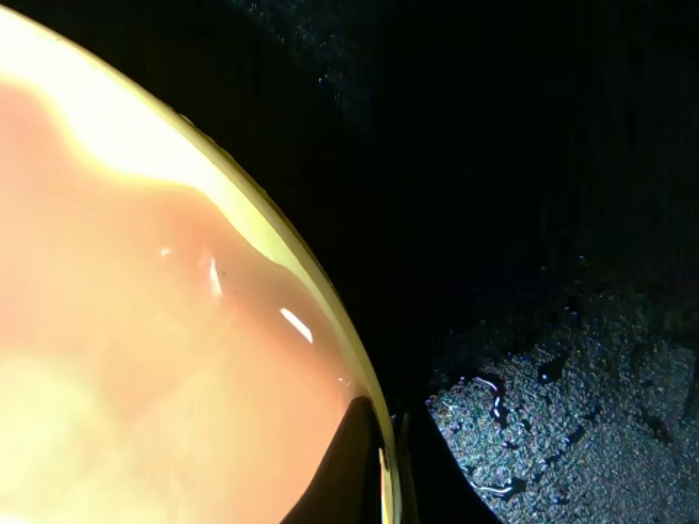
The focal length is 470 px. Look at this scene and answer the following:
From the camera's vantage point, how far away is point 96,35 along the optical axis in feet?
0.286

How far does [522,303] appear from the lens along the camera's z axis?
91mm

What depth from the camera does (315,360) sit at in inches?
3.74

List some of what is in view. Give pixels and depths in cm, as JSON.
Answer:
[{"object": "plate", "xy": [105, 291], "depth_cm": 9.9}, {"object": "wet tray", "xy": [613, 219], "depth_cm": 8.1}]

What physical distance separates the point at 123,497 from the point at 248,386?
0.049m

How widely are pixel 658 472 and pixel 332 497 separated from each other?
8.0 centimetres

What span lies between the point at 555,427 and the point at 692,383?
1.10 inches

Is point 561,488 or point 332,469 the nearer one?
point 332,469

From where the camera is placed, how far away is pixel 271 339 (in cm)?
9.5

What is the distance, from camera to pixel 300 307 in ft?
0.302

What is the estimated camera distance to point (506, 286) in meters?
0.090

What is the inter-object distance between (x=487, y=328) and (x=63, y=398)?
0.316ft

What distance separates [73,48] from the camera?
8.5 centimetres

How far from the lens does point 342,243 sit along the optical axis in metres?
0.091

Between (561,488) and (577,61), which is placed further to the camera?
(561,488)

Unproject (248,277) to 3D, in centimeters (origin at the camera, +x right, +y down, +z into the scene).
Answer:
(-1.9, 0.3, 9.2)

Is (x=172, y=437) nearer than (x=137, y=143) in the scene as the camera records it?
No

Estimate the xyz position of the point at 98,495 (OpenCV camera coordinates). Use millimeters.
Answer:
(-61, 57, 119)
